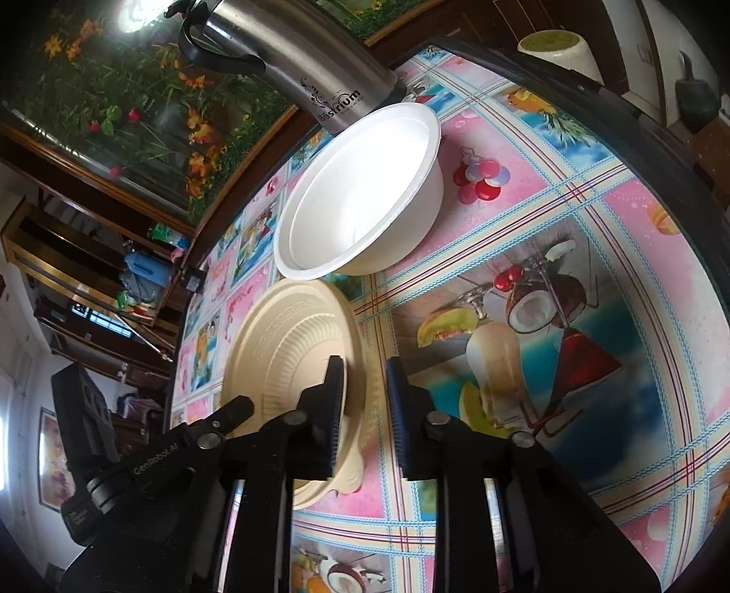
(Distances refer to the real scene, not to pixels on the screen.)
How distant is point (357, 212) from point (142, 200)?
1.54 metres

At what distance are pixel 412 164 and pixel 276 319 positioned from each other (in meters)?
0.15

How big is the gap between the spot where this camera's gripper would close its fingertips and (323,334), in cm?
6.4

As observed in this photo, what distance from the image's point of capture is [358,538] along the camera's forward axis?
121 millimetres

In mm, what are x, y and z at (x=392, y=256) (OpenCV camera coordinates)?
(18, -26, 168)

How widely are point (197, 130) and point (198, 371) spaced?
3.556ft

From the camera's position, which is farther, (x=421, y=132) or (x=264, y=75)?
(x=264, y=75)

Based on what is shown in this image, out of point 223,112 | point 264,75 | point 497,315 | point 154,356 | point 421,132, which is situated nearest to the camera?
point 497,315

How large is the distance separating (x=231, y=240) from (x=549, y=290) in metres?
0.54

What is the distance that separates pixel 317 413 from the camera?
0.09 m

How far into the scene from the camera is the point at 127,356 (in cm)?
263.2

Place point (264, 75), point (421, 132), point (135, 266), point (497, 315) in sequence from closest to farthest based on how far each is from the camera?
point (497, 315), point (421, 132), point (264, 75), point (135, 266)

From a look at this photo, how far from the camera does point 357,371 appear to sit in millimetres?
123

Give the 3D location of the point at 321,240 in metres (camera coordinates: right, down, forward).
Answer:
(-0.031, -0.047, 0.220)

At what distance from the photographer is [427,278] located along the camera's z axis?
16.5 cm

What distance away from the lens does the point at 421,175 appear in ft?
0.41

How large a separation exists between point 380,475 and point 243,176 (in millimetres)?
1186

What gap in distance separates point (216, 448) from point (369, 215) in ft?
0.64

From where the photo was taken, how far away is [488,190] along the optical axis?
155 mm

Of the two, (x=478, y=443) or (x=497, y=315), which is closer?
(x=478, y=443)

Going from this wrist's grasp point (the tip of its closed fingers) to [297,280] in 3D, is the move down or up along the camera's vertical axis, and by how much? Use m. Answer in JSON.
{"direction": "up", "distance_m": 0.049}

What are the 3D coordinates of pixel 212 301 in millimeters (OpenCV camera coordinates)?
(-272, 2, 469)

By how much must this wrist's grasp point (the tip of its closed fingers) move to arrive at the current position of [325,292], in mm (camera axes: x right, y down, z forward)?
(-21, -41, 28)

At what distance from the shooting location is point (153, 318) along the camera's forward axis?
1704mm

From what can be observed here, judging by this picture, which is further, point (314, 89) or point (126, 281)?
point (126, 281)

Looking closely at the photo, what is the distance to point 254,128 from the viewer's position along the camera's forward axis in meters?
0.96

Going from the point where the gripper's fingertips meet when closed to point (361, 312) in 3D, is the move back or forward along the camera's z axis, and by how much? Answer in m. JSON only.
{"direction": "forward", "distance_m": 0.064}
